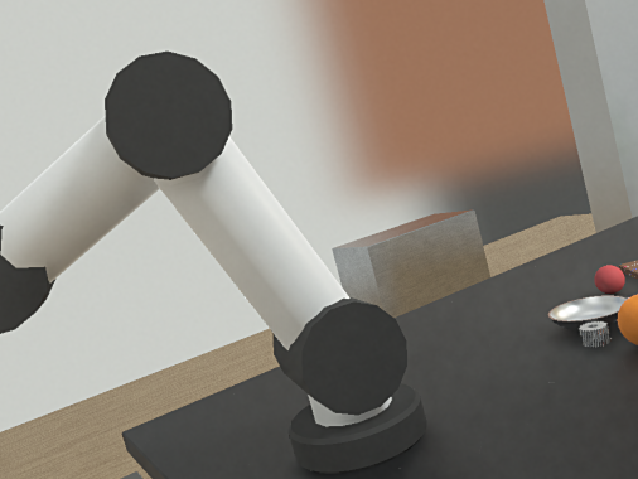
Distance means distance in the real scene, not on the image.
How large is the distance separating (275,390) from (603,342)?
423 mm

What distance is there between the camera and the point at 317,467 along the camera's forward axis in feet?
2.056

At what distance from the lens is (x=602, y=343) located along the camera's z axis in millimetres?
750

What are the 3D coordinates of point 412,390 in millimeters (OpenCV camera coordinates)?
(94, 152, 678)

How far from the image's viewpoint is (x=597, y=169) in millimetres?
1889

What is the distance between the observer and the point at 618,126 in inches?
71.60

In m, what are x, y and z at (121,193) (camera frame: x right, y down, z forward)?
(-0.174, -0.041, 0.604)

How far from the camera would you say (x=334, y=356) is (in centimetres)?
60.8

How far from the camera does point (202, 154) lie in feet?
1.870

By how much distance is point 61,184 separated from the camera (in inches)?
23.70

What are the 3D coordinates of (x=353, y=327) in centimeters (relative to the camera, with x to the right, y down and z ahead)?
(3.1, 8.0, 61.3)

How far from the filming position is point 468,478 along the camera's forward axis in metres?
0.547

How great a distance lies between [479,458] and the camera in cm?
57.5
